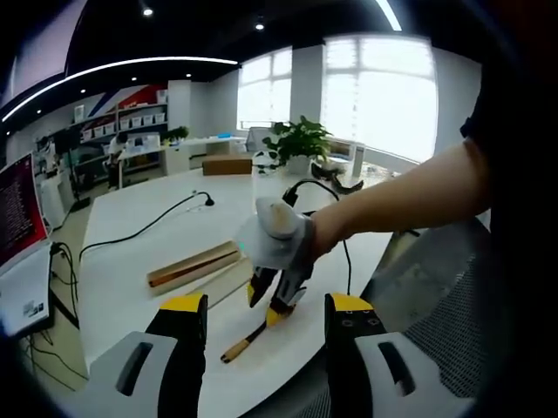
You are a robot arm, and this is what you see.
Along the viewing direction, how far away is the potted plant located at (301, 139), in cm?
102.8 centimeters.
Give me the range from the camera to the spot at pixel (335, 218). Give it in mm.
218 millimeters.
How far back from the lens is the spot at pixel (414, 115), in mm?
1480 millimeters.
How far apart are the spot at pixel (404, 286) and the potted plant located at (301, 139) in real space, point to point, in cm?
95.4 centimeters.
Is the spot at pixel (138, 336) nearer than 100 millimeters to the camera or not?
Yep.
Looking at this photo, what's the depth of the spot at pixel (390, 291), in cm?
29.9 centimeters.
